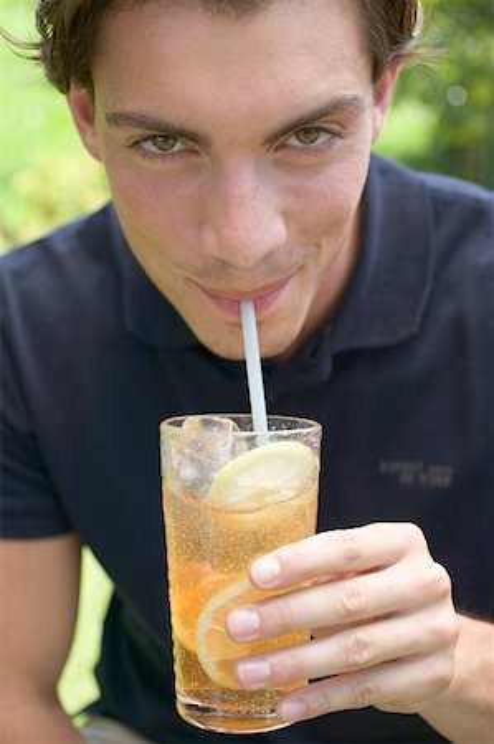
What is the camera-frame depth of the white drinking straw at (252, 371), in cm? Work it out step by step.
Edge pixels: (246, 301), (262, 441)
True size parallel to the image plane ≈ 6.3 cm
Size in pixels = √((262 - 246)² + (441 - 301)²) = 141 px
Focal length ≈ 1290 px
Depth = focal length × true size / size in pixels = 1290 × 6.3 / 141 = 57.6 cm
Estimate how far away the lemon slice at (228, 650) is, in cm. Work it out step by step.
Edge pixels: (235, 582), (235, 689)
True size parallel to the image plane ≈ 4.2 cm
Size in pixels = 689 - 582 = 107 px
Depth = focal length × true size / size in pixels = 1290 × 4.2 / 107 = 50.6 cm
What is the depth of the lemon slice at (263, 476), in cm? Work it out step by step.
Edge pixels: (208, 493), (319, 465)
True size parallel to the image plane ≈ 4.4 cm
Size in pixels = √((319 - 208)² + (493 - 465)²) = 114 px
Depth = focal length × true size / size in pixels = 1290 × 4.4 / 114 = 49.8 cm
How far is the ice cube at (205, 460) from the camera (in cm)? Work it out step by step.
Edge pixels: (199, 415), (199, 495)
True size parallel to the image plane ≈ 3.1 cm
Size in pixels = 495 - 415 = 80 px
Depth = focal length × true size / size in pixels = 1290 × 3.1 / 80 = 50.0 cm
